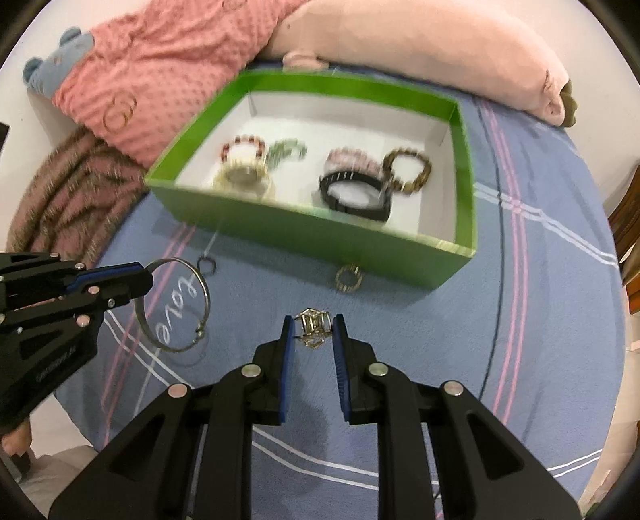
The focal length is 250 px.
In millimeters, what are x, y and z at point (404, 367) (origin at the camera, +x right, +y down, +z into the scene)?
(69, 87, 179)

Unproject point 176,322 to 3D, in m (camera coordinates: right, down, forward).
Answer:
(-0.136, 0.060, 0.202)

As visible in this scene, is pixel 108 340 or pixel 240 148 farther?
pixel 240 148

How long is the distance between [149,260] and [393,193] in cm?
27.6

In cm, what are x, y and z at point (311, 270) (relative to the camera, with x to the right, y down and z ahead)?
(-0.8, 0.9, 21.7)

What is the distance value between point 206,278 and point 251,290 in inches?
1.96

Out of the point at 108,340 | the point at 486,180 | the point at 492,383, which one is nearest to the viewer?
the point at 492,383

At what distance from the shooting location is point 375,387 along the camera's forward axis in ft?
0.24

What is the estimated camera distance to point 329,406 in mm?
170

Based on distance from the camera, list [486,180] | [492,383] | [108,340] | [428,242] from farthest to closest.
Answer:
1. [486,180]
2. [108,340]
3. [492,383]
4. [428,242]

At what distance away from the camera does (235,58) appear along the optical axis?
0.33m

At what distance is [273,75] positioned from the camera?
0.25m

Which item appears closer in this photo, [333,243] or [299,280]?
[333,243]

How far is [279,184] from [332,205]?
72 millimetres

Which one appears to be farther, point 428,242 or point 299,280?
point 299,280

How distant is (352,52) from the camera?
1.094ft

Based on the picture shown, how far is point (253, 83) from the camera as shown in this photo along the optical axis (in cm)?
26.9

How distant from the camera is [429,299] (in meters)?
0.20

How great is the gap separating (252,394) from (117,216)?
314 millimetres

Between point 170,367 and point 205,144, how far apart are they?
246mm

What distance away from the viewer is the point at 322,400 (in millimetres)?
172

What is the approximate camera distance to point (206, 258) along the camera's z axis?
22.7 centimetres

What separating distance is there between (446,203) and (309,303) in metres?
0.16
